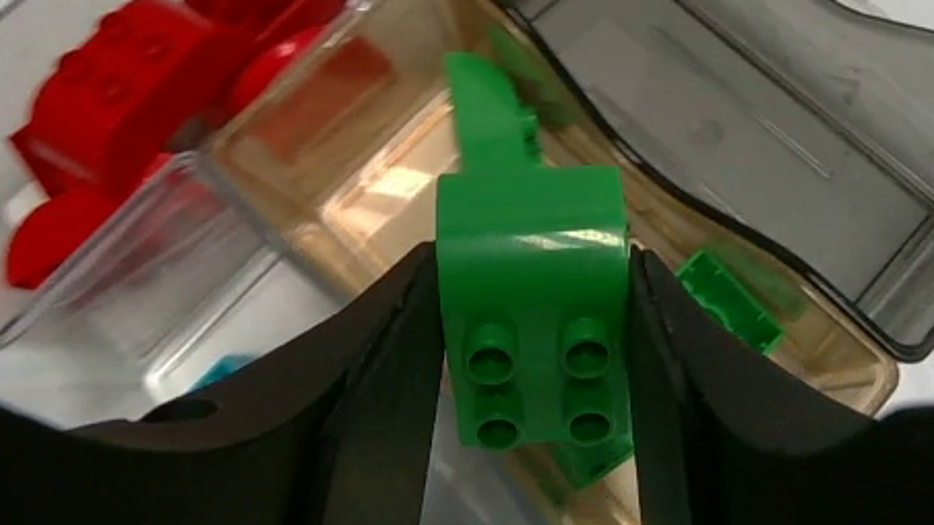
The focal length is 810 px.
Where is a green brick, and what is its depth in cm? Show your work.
Location: (532, 269)
Opposite edges: (439, 272), (629, 268)
Span in pixels = √((629 − 439)² + (272 − 268)²) = 190 px
Physical span ≈ 3.1 cm
Distance = focal length × physical span / span in pixels = 810 × 3.1 / 190 = 13.2 cm
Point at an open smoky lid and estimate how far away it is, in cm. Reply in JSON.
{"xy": [780, 83], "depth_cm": 27.0}
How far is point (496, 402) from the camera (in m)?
0.145
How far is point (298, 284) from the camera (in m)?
0.255
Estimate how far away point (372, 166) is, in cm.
26.5
